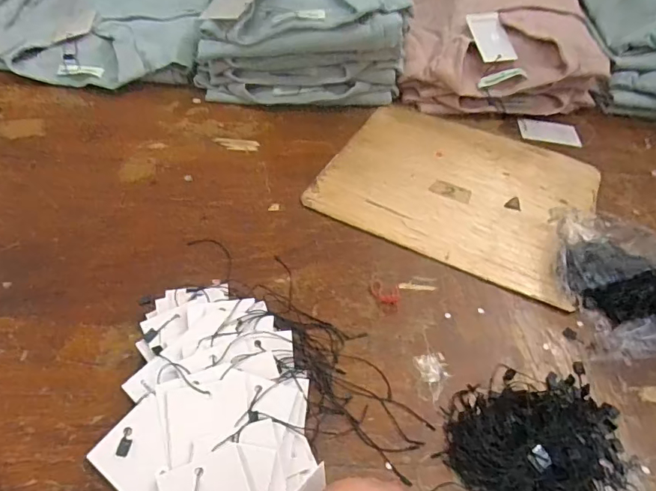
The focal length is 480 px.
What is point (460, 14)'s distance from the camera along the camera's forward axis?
0.660 meters

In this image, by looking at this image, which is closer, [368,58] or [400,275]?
[400,275]

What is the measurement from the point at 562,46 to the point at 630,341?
425 mm

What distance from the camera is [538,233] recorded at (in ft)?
1.648

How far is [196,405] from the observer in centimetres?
31.1

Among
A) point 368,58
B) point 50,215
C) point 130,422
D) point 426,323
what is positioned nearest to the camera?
point 130,422

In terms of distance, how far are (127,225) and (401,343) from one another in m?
0.279

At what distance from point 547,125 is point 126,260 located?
0.548 m

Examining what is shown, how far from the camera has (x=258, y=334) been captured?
0.349m

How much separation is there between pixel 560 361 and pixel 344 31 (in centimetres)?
41.9

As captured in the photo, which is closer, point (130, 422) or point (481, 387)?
point (130, 422)

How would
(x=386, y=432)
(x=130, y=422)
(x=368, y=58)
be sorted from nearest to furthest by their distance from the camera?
1. (x=130, y=422)
2. (x=386, y=432)
3. (x=368, y=58)

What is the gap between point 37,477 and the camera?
302 millimetres

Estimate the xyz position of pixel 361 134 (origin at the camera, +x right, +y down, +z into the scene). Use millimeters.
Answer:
(41, -137, 593)

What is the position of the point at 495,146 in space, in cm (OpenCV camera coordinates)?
(20.9, -12.4, 60.3)

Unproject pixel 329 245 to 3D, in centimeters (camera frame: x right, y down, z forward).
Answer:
(0.1, 0.0, 46.8)

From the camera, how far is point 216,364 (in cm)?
33.0

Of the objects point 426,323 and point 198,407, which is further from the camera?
point 426,323

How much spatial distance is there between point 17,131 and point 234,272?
329 millimetres

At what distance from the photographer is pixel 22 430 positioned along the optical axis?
1.055ft

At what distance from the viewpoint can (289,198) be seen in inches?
19.92

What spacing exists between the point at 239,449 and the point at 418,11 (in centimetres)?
67.2

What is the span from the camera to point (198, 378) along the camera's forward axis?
0.320 meters
